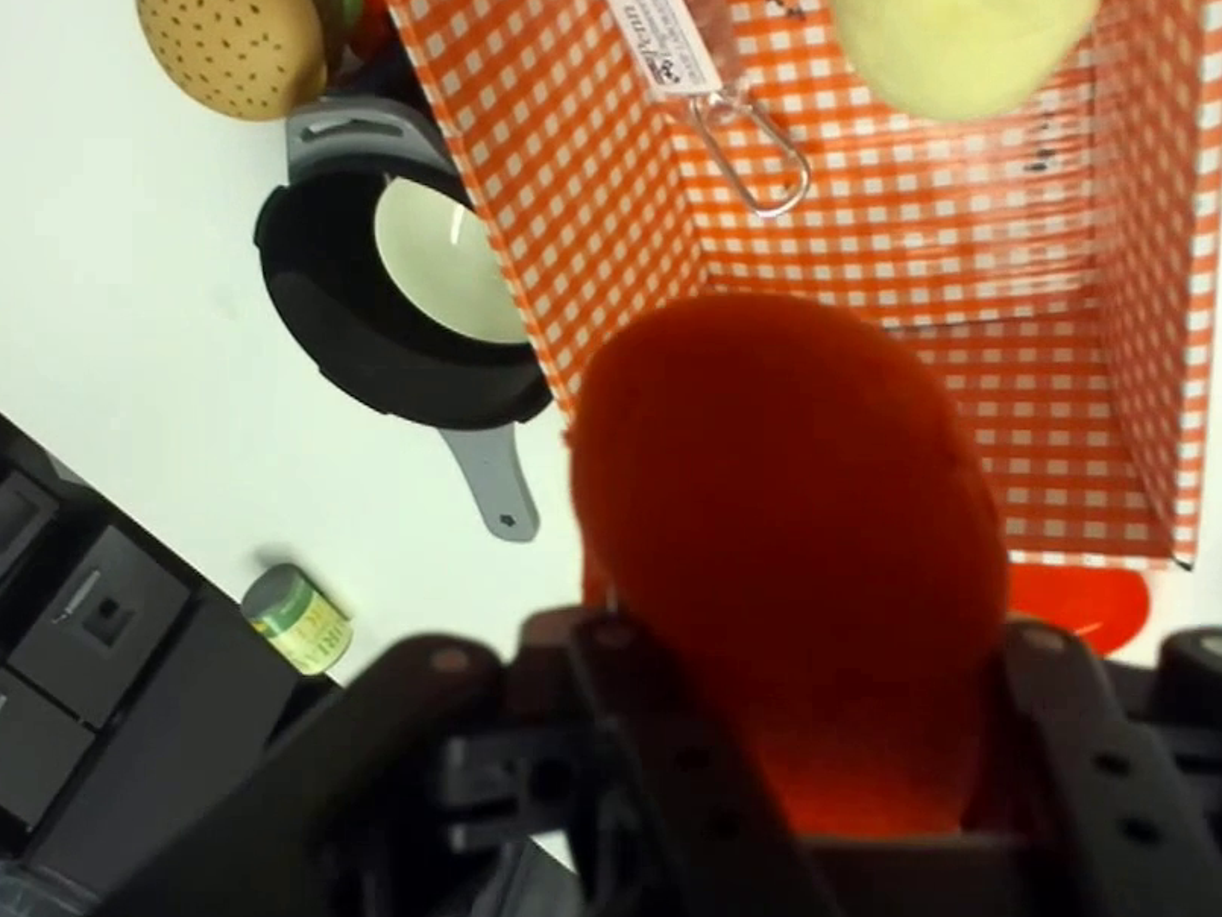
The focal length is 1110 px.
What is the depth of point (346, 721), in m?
0.110
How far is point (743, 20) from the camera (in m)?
0.349
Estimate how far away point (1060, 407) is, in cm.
36.4
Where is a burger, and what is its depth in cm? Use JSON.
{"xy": [233, 15], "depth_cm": 34.5}
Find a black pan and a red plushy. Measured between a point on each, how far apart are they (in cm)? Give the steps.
Black pan: at (369, 336), depth ≈ 42.4 cm
Red plushy: at (787, 535), depth ≈ 12.9 cm
Gap in the image plane ≈ 10.3 cm
Depth gap = 42.4 - 12.9 = 29.5 cm
Straight-line distance = √(gap in the image plane² + depth gap²) = √(10.3² + 29.5²) = 31.2 cm
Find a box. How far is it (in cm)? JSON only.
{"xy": [1045, 442], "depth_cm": 35.9}
